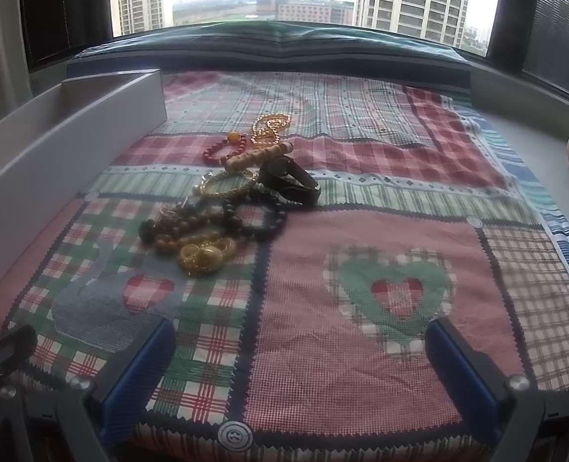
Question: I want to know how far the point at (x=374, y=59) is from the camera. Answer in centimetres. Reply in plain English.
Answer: From where the picture was taken, the point at (x=374, y=59) is about 63.1 centimetres away.

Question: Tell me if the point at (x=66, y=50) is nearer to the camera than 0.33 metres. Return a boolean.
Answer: False

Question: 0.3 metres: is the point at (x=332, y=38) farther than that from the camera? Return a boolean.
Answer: True

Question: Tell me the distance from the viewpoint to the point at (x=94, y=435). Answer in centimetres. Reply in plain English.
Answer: The camera is separated from the point at (x=94, y=435) by 4.5 centimetres.

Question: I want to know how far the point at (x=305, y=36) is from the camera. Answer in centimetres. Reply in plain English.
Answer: Relative to the camera, the point at (x=305, y=36) sits at a depth of 62.3 centimetres.

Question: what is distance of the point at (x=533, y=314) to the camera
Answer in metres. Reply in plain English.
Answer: Looking through the camera, the point at (x=533, y=314) is about 0.220 metres away.

